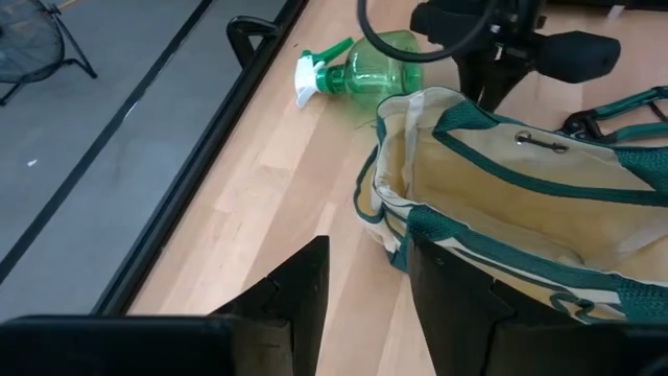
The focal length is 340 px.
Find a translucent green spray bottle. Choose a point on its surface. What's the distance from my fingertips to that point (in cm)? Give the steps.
Where the fingertips would meet: pixel (368, 250), depth ≈ 11.0 cm
Translucent green spray bottle: pixel (374, 77), depth ≈ 34.6 cm
Forward = object depth − fingertip depth = 34.6 − 11.0 = 23.6 cm
Right of the fingertips ≈ 2.8 cm
Down from the fingertips ≈ -13.5 cm
Distance = √(forward² + right² + down²) = √(23.6² + 2.8² + (-13.5)²) = 27.3 cm
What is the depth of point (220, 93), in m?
1.636
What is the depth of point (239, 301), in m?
0.064
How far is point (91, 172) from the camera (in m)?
1.511
